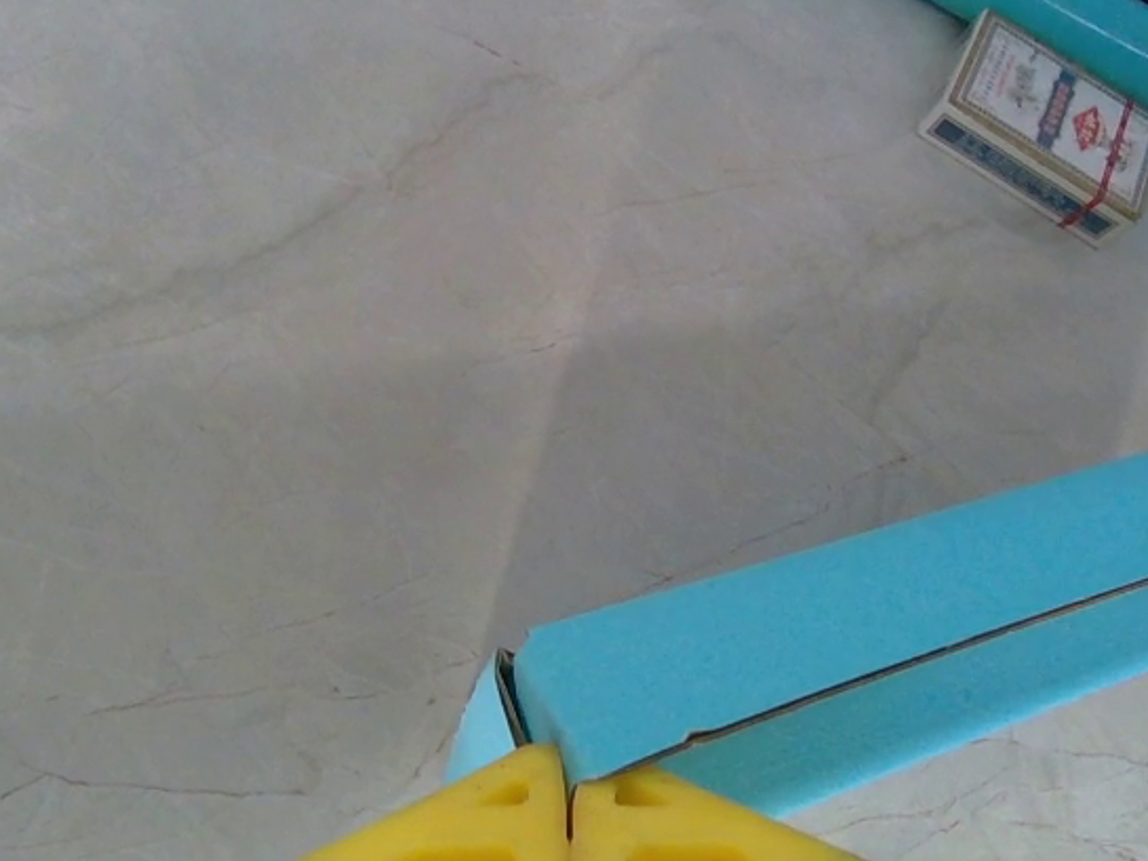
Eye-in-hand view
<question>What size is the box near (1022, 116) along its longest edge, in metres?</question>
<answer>approx. 0.088m</answer>
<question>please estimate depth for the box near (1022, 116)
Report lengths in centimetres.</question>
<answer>approx. 31.3cm</answer>
